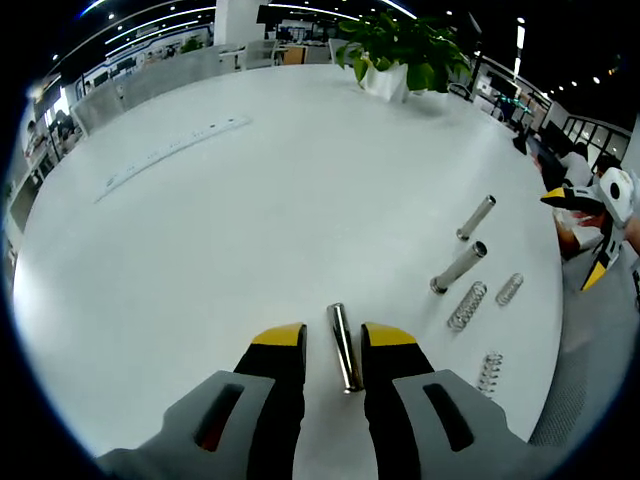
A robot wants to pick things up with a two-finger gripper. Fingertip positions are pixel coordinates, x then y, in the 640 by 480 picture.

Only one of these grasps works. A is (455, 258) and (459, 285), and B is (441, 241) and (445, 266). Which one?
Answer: A

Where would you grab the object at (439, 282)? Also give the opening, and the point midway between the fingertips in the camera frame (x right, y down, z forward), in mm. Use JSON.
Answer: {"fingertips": [[453, 253], [461, 290]], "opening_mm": 33, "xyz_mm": [96, 28, 136]}

